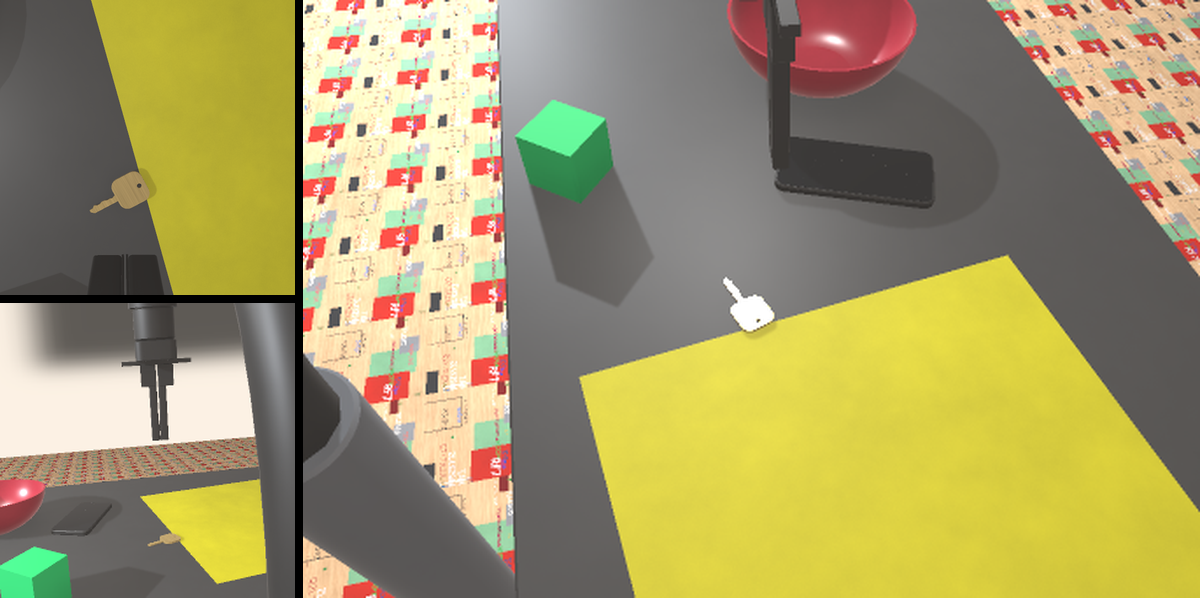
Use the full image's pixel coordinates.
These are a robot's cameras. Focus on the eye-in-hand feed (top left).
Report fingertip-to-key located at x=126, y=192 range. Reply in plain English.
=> 15.3 cm.
